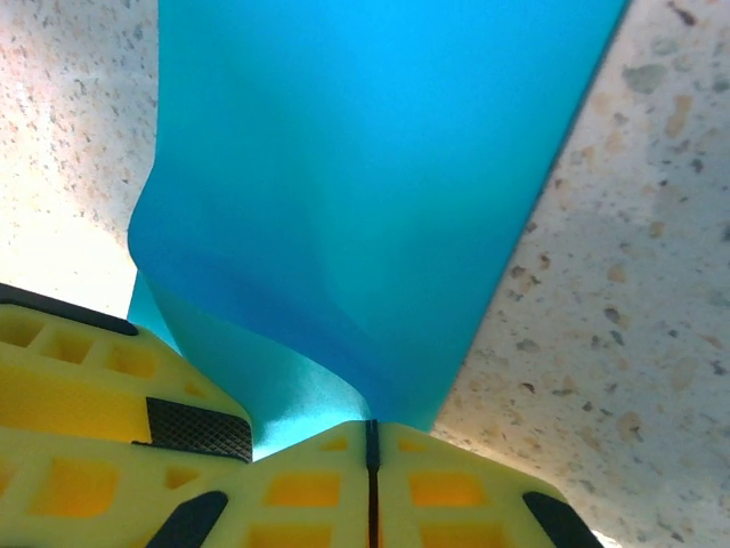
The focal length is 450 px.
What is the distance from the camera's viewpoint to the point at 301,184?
0.093 m

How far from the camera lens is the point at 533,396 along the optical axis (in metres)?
0.080

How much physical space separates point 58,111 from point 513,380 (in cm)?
16.2

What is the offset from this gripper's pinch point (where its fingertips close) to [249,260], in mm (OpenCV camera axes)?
(-30, -39, 17)

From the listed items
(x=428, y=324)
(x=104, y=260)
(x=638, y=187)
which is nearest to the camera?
(x=638, y=187)

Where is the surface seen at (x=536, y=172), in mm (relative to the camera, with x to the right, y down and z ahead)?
(25, -16, 66)

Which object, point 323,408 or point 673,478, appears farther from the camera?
point 323,408

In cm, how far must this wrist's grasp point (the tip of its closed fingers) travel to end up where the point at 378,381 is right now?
1.3

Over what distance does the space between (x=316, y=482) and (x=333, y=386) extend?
0.109ft

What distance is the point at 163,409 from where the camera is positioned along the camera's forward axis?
87mm

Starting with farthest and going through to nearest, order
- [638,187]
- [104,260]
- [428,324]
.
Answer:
[104,260] > [428,324] > [638,187]

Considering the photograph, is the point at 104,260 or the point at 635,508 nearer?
the point at 635,508

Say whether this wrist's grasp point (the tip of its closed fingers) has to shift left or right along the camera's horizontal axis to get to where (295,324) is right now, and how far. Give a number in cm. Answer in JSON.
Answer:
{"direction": "left", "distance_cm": 1.8}

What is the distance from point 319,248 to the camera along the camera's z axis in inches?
3.76

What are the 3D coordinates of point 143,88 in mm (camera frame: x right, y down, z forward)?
(-58, -50, 116)

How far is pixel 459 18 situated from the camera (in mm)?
65

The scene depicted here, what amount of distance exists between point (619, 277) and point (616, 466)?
0.034 m

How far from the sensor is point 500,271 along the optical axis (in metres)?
0.075

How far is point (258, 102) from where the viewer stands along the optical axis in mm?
93

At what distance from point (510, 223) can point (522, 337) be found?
2.0 cm

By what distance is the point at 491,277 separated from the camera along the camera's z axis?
0.076 m

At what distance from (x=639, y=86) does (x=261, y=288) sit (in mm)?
86

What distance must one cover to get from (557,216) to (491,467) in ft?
0.132

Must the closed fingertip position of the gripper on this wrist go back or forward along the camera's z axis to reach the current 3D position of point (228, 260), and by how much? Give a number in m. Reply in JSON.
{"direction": "forward", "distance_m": 0.022}

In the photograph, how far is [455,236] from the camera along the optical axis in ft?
0.253

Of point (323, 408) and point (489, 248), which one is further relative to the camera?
point (323, 408)

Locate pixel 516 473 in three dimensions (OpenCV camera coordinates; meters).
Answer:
(0.023, 0.030, 0.067)
